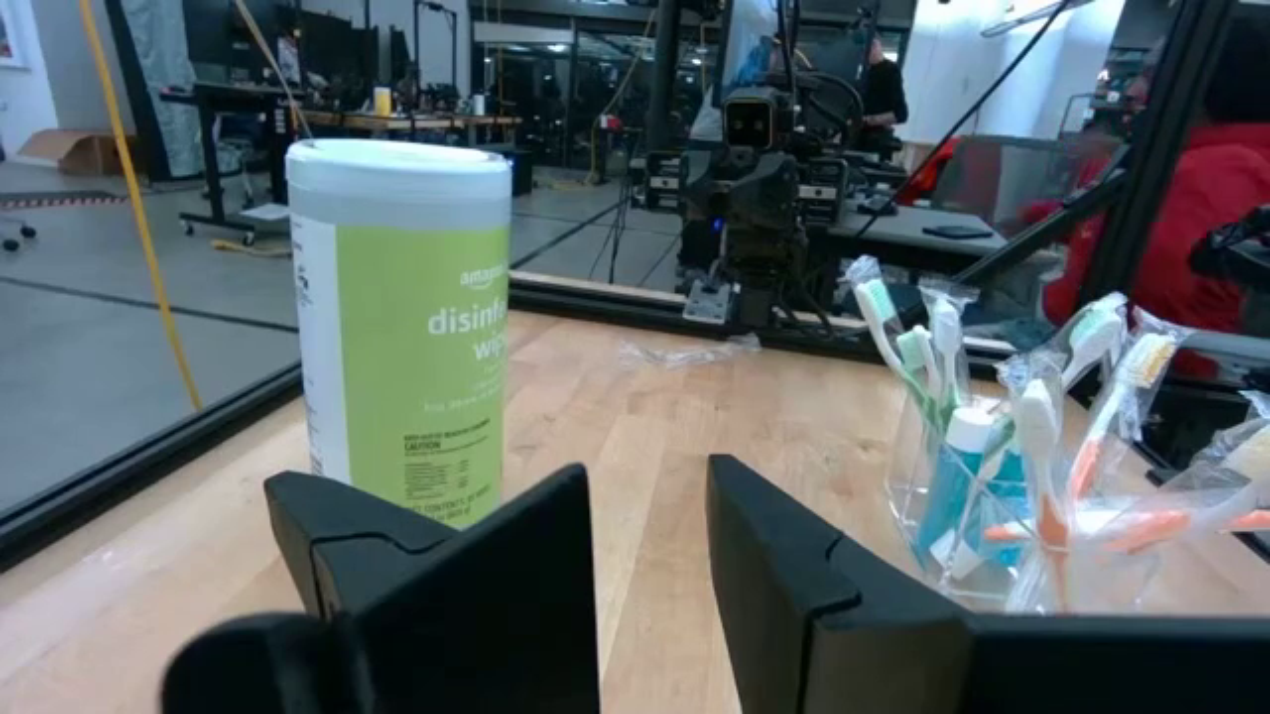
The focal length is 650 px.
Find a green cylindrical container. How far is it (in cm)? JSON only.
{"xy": [399, 205], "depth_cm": 28.4}
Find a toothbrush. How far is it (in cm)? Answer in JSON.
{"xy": [1143, 363], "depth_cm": 33.3}
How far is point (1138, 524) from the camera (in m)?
0.282
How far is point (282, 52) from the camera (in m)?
4.385
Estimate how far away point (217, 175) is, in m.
4.617
